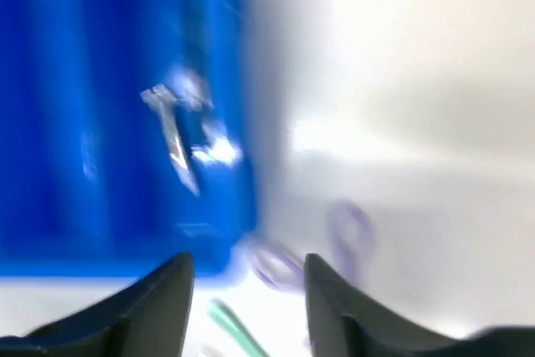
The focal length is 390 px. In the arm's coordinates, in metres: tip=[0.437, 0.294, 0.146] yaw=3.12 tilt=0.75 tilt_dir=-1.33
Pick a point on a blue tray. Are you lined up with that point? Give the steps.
Blue tray: at (60, 184)
Going straight down, the gripper lands at: (297, 214)
Error right in the picture ~ -0.182 m
Error up in the picture ~ 0.016 m
Picture right, in the arm's axes = (cos(yaw), sin(yaw)) = (cos(3.12), sin(3.12)) = (-1.000, 0.022)
Picture up, in the arm's axes = (-sin(yaw), cos(yaw)) = (-0.022, -1.000)
Move = error right * picture right + error up * picture up = -0.182 * (-1.000, 0.022) + 0.016 * (-0.022, -1.000) = (0.182, -0.020) m
Target = tip + move = (0.437, 0.294) + (0.182, -0.020) = (0.619, 0.274) m
Distance to move = sqrt(0.182**2 + (-0.020)**2) = 0.183 m
Lined up (within 0.02 m)? 0.183 >= 0.02, so no
